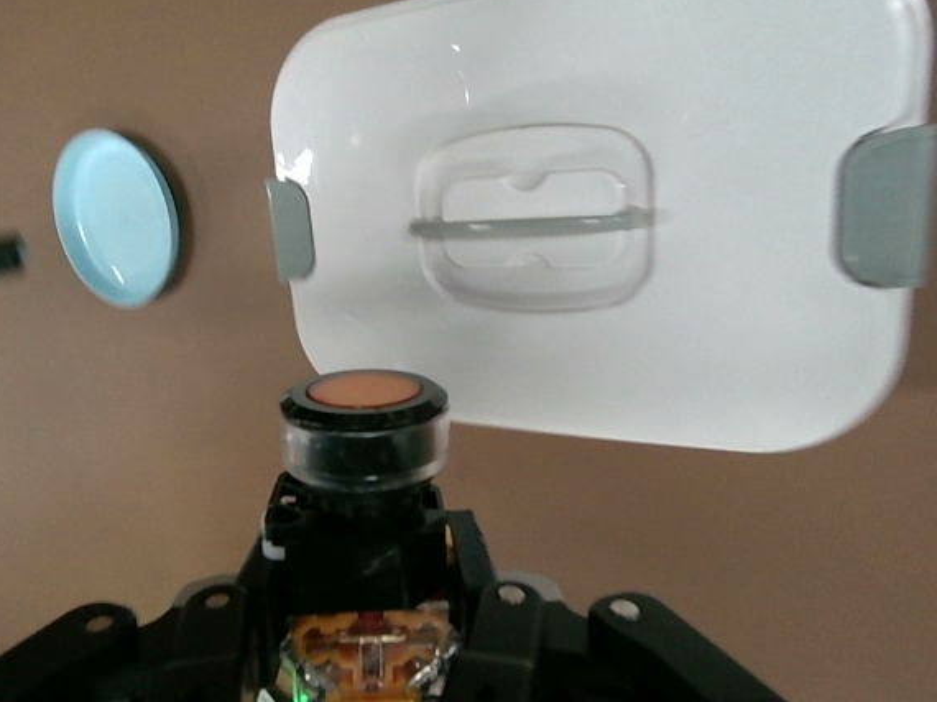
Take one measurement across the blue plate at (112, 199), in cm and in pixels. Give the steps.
Physical size ≈ 19.1 cm
Edges: (94, 130), (137, 304)
Size in the image = sqrt((137 - 94)^2 + (304 - 130)^2) = 179 px
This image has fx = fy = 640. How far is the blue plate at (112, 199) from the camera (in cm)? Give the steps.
Distance = focal length * physical size / size in the image = 640 * 19.1 / 179 = 68.3 cm
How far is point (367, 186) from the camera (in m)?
0.373
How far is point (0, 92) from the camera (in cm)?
75.0
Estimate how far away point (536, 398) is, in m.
0.359
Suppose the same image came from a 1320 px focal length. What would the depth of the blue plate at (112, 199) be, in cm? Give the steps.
Distance = focal length * physical size / size in the image = 1320 * 19.1 / 179 = 140.8 cm
